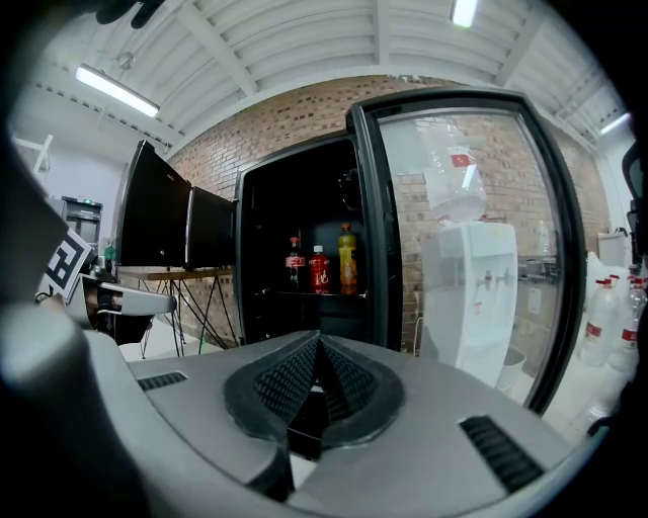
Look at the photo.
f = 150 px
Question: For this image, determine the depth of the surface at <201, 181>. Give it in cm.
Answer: roughly 128cm

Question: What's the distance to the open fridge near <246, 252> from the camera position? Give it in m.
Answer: roughly 0.40m

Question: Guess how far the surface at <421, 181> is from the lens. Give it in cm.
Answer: roughly 20cm

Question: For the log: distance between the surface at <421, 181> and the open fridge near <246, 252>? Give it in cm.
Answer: roughly 43cm

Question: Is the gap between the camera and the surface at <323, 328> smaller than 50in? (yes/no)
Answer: yes

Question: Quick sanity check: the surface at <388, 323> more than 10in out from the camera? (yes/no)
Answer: no

